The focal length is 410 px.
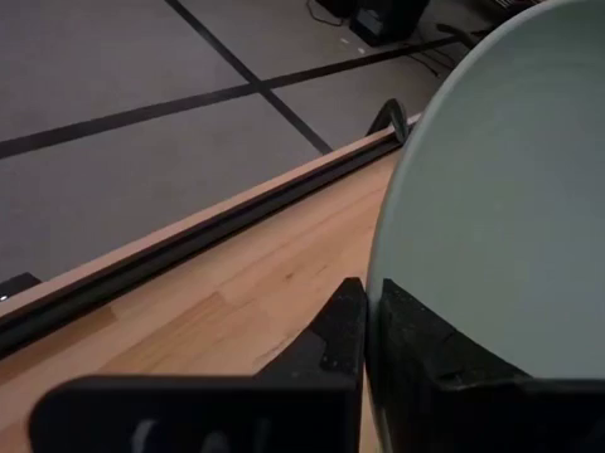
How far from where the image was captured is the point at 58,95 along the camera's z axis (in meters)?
1.600

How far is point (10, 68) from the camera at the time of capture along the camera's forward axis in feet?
5.294

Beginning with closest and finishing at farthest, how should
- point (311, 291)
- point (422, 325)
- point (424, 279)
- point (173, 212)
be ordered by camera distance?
1. point (422, 325)
2. point (424, 279)
3. point (311, 291)
4. point (173, 212)

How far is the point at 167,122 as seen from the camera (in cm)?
168.0

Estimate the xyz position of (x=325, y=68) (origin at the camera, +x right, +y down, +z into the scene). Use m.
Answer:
(0.136, -0.896, 2.313)

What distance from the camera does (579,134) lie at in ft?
0.451

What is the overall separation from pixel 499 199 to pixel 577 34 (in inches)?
2.32

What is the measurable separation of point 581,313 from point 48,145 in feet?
5.401

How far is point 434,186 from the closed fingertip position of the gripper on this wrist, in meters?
0.041

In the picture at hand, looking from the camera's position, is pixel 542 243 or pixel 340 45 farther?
pixel 340 45

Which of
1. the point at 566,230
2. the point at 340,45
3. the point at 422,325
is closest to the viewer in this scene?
the point at 422,325

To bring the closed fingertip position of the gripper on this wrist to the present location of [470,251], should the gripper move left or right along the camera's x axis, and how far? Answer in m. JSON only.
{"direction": "right", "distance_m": 0.036}

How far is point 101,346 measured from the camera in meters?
0.312

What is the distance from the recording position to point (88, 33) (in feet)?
6.144

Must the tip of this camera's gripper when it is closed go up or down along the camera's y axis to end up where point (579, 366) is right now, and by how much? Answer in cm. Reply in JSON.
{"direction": "down", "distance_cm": 3.2}

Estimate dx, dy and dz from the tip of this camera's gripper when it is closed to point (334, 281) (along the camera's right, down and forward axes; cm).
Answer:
(1.4, 3.5, 30.0)

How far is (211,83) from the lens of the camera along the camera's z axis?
6.271 feet

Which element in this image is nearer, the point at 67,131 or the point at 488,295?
the point at 488,295

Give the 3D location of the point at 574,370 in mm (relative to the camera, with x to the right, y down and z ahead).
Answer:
(100, 53, 141)

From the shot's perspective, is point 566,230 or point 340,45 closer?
point 566,230

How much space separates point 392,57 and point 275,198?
253.9 cm

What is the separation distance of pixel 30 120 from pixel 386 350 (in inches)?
68.89

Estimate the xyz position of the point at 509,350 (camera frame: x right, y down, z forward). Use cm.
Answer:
(7.2, 4.3, 13.6)

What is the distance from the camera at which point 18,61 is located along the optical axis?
164.7cm

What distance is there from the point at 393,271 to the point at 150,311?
0.896 ft

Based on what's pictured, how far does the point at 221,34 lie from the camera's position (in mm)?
2193

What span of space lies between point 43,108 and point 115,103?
239mm
